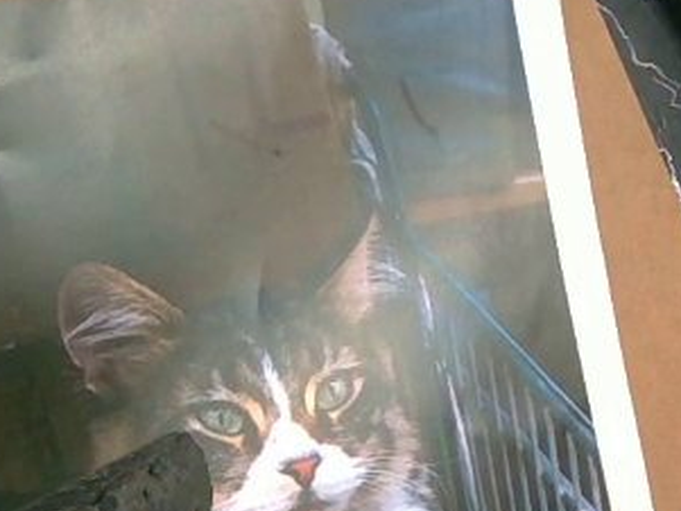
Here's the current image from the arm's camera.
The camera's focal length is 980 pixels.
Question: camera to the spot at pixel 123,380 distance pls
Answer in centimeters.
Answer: 28.4 centimeters

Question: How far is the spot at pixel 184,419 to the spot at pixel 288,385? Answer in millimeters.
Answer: 32 millimeters

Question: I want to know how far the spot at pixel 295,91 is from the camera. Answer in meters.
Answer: 0.302 meters

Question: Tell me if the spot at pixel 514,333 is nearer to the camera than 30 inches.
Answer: yes

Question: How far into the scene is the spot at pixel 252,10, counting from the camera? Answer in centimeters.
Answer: 29.8 centimeters

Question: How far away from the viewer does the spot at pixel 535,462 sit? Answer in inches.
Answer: 12.8 inches

